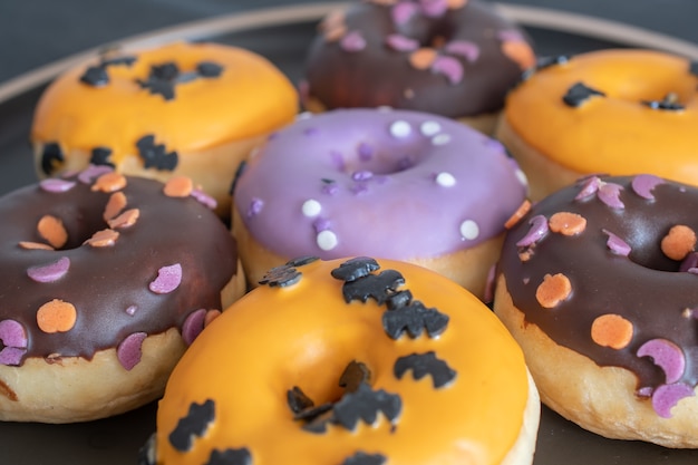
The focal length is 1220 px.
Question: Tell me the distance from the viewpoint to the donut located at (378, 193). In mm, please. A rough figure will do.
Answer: 326 mm

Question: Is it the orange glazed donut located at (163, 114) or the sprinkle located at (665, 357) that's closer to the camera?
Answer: the sprinkle

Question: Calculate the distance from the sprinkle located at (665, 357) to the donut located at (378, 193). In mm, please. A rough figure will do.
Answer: 90 mm

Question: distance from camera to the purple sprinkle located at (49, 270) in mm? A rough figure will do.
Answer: 297 mm

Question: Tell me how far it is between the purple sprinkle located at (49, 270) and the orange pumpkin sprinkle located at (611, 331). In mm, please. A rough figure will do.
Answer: 135 mm

